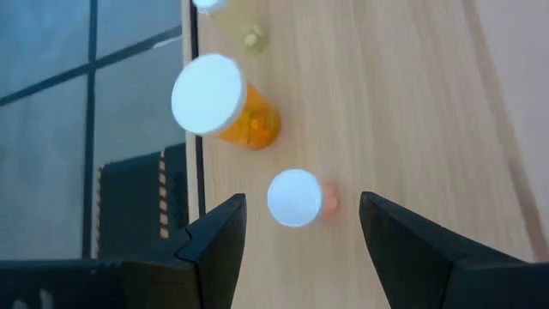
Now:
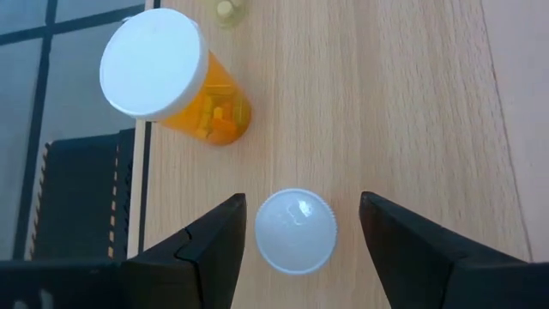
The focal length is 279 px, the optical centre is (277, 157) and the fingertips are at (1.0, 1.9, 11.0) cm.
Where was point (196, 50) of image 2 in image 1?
[237, 82]
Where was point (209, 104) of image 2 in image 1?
[247, 117]
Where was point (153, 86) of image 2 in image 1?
[210, 111]
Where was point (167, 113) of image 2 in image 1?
[221, 129]
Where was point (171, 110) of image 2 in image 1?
[223, 127]
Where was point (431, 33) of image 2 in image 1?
[424, 36]
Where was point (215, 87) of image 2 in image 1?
[251, 105]
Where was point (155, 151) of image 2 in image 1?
[208, 159]
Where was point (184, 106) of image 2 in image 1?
[232, 122]
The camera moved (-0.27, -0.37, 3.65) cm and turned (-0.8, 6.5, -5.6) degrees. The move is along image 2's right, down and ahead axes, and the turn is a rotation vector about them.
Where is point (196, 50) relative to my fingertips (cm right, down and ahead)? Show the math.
Same point in image 1: (237, 82)
Lens distortion: small
Without the rotation = (237, 82) rotated by (0.8, -6.5, 5.6) degrees = (212, 71)
Parallax in y = 71 - 50 = 21 px
Pixels from centre = 71 - 157 = -86 px
Depth = (focal length · move down - pixels from centre · move ahead) / parallax = (279 · (-0.37) - (-86) · 3.65) / 21 = (-103.23 - (-313.9)) / 21 = 210.67 / 21 = 10.0 cm
Right of the camera = (x - centre x) · depth / focal length = (196 - 277) · 10.0 / 279 = -2.9 cm
Down from the camera = (y - centre y) · depth / focal length = (50 - 157) · 10.0 / 279 = -3.8 cm
Offset = (right, down, depth) - fingertips = (-2.9, -3.8, 10.0) - (1.0, 1.9, 11.0) = (-3.9, -5.7, -1.0) cm
Between the fingers? no
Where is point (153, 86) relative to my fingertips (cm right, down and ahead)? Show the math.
Same point in image 1: (210, 111)
Lens distortion: small, but the shift is too small to rely on once the turn is undone
Depth by eye ≈ 10.1 cm
Right of the camera = (x - centre x) · depth / focal length = (153 - 277) · 10.1 / 279 = -4.5 cm
Down from the camera = (y - centre y) · depth / focal length = (86 - 157) · 10.1 / 279 = -2.6 cm
Offset = (right, down, depth) - fingertips = (-4.5, -2.6, 10.1) - (1.0, 1.9, 11.0) = (-5.5, -4.5, -0.9) cm
Between the fingers? no
